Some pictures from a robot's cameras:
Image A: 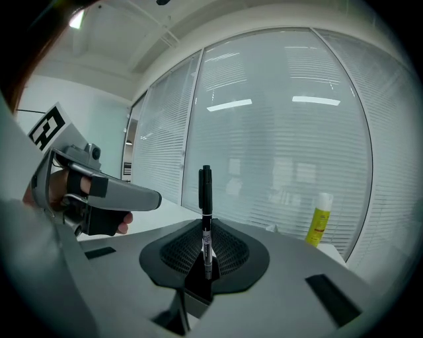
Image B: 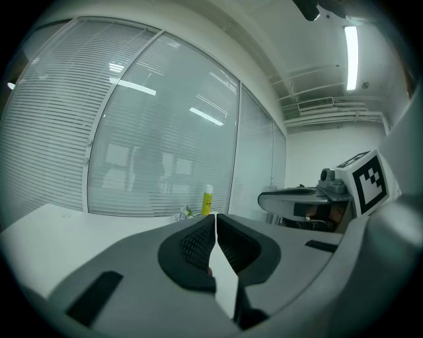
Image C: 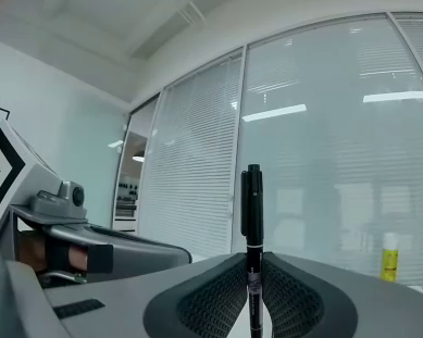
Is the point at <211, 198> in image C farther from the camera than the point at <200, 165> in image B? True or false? True
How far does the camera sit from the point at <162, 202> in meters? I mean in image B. Approx. 0.585 meters
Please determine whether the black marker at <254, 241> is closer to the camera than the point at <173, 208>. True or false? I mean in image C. True
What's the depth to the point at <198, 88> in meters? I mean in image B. Approx. 0.710 meters
